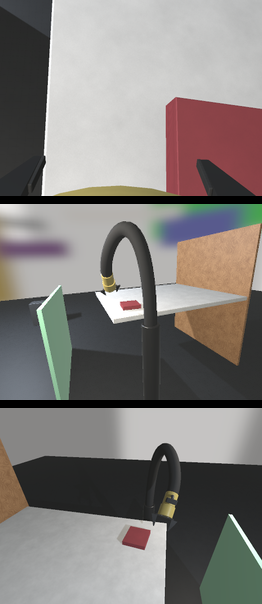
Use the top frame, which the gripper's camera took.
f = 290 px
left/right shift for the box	Right: 0.10 m
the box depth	0.25 m
